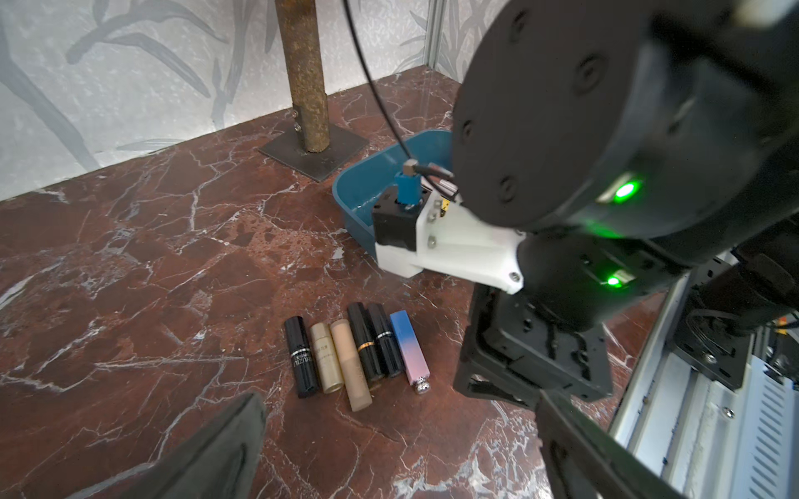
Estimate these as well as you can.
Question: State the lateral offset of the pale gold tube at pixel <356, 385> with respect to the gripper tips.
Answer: left: 3.9cm

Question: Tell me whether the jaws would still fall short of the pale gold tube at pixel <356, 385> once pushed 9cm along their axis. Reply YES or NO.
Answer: YES

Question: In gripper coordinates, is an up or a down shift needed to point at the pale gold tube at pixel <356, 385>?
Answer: down

